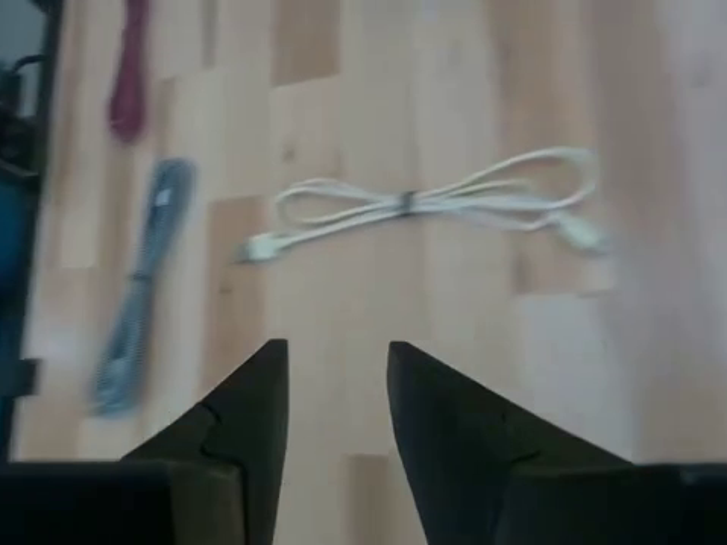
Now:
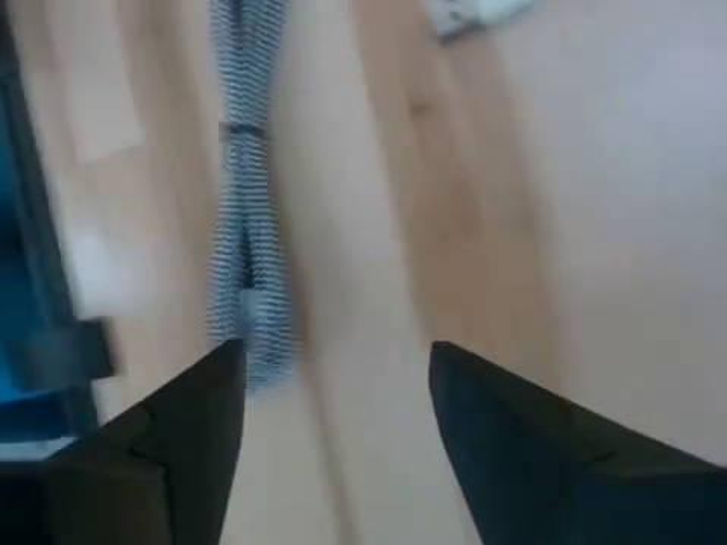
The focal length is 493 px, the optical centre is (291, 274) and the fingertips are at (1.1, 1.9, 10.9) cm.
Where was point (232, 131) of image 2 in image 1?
[136, 277]
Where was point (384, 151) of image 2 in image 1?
[205, 306]
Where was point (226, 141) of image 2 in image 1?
[133, 281]
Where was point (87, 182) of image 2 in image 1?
[57, 280]
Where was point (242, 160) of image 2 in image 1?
[137, 292]
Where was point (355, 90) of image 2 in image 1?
[199, 273]
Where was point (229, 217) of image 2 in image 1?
[121, 320]
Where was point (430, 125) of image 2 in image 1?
[227, 299]
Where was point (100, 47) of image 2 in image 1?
[89, 205]
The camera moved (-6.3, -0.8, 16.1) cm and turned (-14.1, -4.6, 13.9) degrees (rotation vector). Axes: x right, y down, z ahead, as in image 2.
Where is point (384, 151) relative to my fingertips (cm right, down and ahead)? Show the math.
Match in image 1: (205, 306)
Lens distortion: small
With the camera's turn undone = (205, 306) rotated by (14.1, 4.6, -13.9) degrees = (240, 200)
Shift in x = 240 - 384 = -144 px
Pixels from centre = 240 - 291 = -51 px
Depth = (focal length * move right - pixels from centre * move ahead) / shift = (493 * (-6.3) - (-51) * 16.1) / (-144) = (-3105.9 - (-821.1)) / (-144) = -2284.8 / (-144) = 15.9 cm
Right of the camera = (x - centre x) * depth / focal length = (384 - 291) * 15.9 / 493 = 3.0 cm
Down from the camera = (y - centre y) * depth / focal length = (151 - 274) * 15.9 / 493 = -4.0 cm
From the fingertips = (right, down, depth) - fingertips = (3.0, -4.0, 15.9) - (1.1, 1.9, 10.9) = (1.9, -5.9, 5.0) cm
Between the fingers? no
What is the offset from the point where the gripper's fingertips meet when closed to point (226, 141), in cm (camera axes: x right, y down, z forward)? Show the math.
Match in image 1: (133, 281)
Lens distortion: small
With the camera's turn undone = (133, 281) rotated by (14.1, 4.6, -13.9) degrees = (165, 193)
Shift in x = 165 - 226 = -61 px
Pixels from centre = 165 - 291 = -126 px
Depth = (focal length * move right - pixels from centre * move ahead) / shift = (493 * (-6.3) - (-126) * 16.1) / (-61) = (-3105.9 - (-2028.6)) / (-61) = -1077.3 / (-61) = 17.7 cm
Right of the camera = (x - centre x) * depth / focal length = (226 - 291) * 17.7 / 493 = -2.3 cm
Down from the camera = (y - centre y) * depth / focal length = (141 - 274) * 17.7 / 493 = -4.8 cm
From the fingertips = (right, down, depth) - fingertips = (-2.3, -4.8, 17.7) - (1.1, 1.9, 10.9) = (-3.4, -6.7, 6.8) cm
Between the fingers? no
